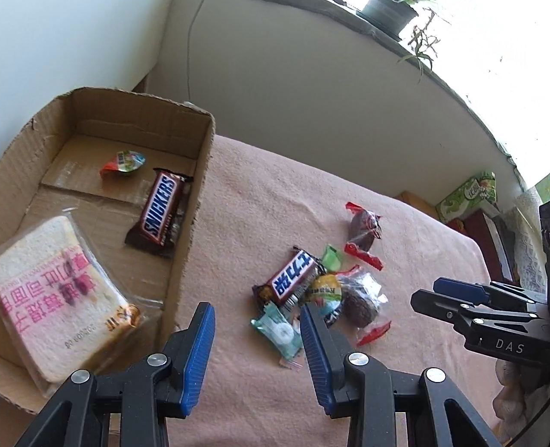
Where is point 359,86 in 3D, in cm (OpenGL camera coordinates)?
(23.6, 37.8, -63.2)

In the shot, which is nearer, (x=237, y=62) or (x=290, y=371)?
(x=290, y=371)

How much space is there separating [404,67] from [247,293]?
709 mm

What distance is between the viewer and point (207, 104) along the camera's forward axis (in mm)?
675

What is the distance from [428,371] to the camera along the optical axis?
0.063m

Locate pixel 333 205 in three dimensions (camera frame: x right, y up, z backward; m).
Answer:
(0.073, 0.024, -0.328)

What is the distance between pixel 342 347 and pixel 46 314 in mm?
156

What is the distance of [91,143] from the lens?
0.734 ft

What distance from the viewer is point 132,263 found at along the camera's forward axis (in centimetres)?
18.7

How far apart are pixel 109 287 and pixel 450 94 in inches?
35.69

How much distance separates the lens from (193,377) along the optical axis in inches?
2.87

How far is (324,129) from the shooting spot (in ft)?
2.481

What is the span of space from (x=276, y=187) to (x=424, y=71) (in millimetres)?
632

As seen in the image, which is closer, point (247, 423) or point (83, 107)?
point (247, 423)

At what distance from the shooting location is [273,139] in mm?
787

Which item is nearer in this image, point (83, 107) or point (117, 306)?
point (117, 306)

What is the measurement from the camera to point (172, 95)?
0.649 meters

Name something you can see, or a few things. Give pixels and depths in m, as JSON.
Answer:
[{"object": "small jelly cup", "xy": [125, 164], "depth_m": 0.203}, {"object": "bread pack", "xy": [56, 295], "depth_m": 0.114}, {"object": "cardboard box", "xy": [194, 196], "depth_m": 0.189}]
